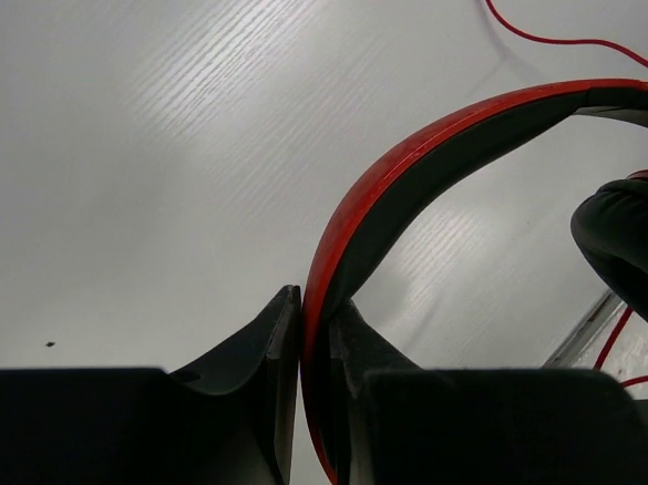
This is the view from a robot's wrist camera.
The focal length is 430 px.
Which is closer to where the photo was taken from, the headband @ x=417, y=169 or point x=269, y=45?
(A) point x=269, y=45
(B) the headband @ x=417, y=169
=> (B) the headband @ x=417, y=169
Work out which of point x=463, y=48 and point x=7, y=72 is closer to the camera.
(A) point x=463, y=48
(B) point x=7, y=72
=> (B) point x=7, y=72
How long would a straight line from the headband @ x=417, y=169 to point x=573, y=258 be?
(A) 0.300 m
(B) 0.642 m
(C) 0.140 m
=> (A) 0.300 m
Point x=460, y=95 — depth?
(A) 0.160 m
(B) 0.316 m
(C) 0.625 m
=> (B) 0.316 m
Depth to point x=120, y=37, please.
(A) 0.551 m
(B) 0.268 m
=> (B) 0.268 m
